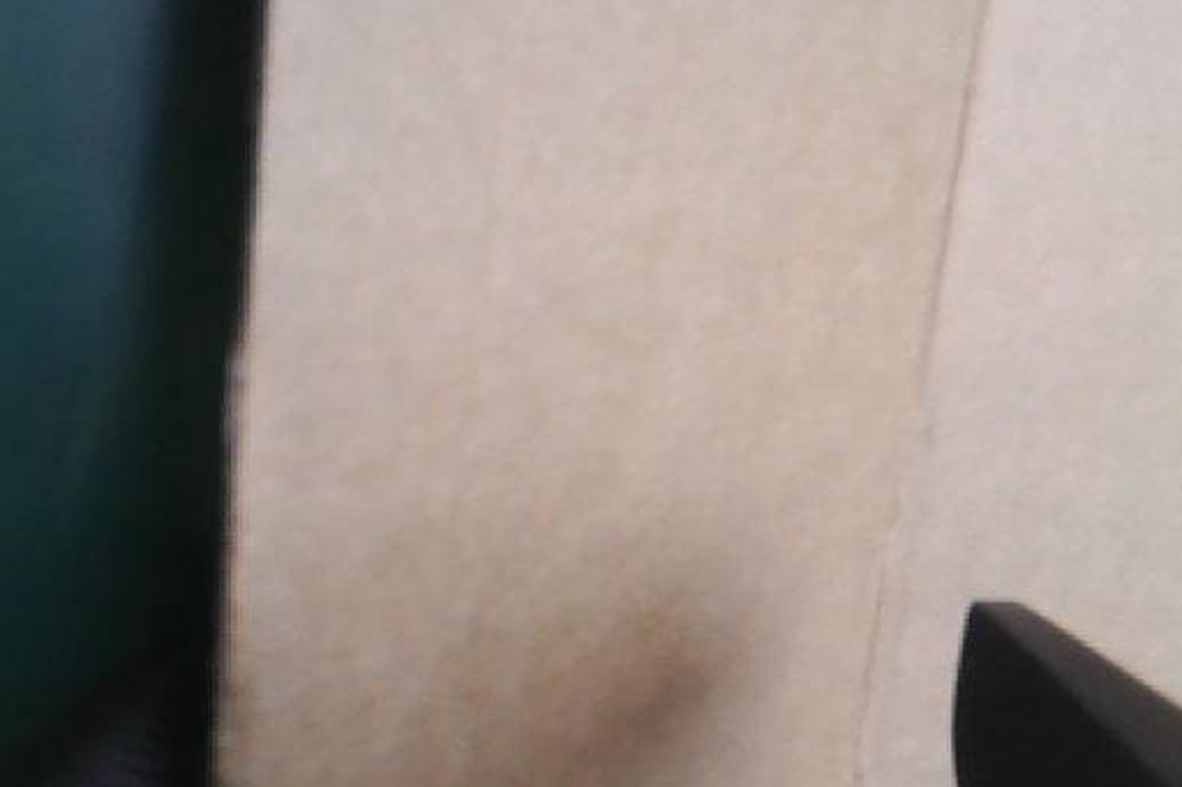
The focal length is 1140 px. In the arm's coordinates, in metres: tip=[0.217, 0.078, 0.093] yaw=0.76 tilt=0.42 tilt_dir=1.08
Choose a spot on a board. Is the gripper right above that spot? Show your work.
Board: at (545, 365)
Going straight down, the gripper lands at: (563, 666)
Offset right in the picture ≈ 0.001 m
Offset up in the picture ≈ 0.034 m
Picture right, in the arm's axes = (cos(yaw), sin(yaw)) = (cos(0.76), sin(0.76)) = (0.725, 0.689)
Picture up, in the arm's axes = (-sin(yaw), cos(yaw)) = (-0.689, 0.725)
Move = offset right · picture right + offset up · picture up = 0.001 · (0.725, 0.689) + 0.034 · (-0.689, 0.725) = (-0.023, 0.025) m
New position = tip + move = (0.217, 0.078) + (-0.023, 0.025) = (0.194, 0.103) m
Distance to move = √((-0.023)² + 0.025²) = 0.034 m
Lined up (within 0.02 m)? 0.034 ≥ 0.02, so no
